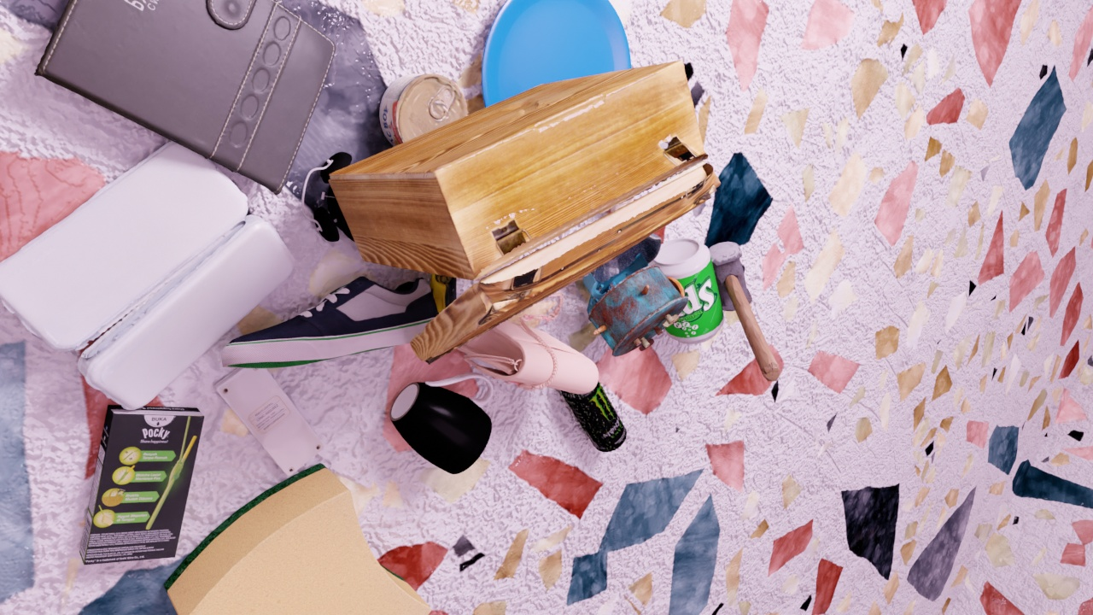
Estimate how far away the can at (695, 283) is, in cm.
112.5
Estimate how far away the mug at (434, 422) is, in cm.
91.4
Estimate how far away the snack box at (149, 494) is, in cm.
74.9
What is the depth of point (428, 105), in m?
0.802
